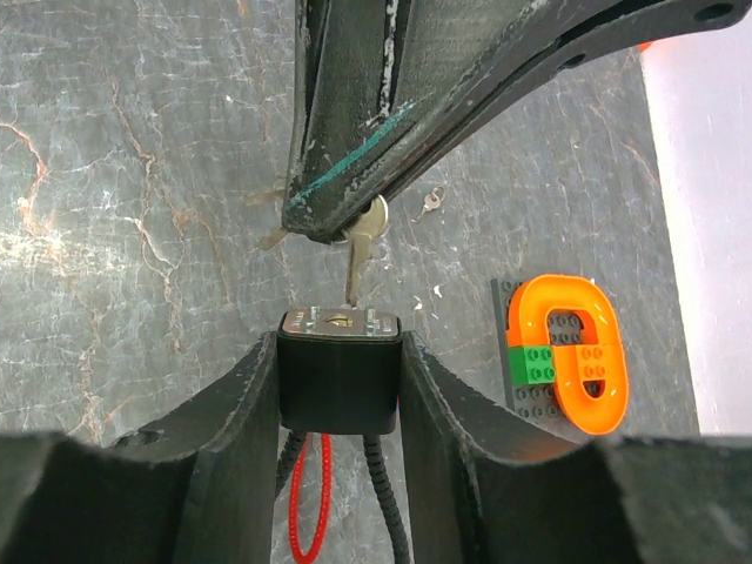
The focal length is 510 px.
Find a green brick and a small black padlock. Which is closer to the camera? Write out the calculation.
Green brick: pixel (531, 364), depth ~ 42.3 cm
Small black padlock: pixel (337, 343), depth ~ 13.1 cm
Comparison: 13.1 < 42.3
Closer: small black padlock
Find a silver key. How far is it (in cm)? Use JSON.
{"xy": [369, 226], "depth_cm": 13.5}
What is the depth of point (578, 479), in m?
0.039
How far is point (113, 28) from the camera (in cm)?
35.8
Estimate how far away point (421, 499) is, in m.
0.096
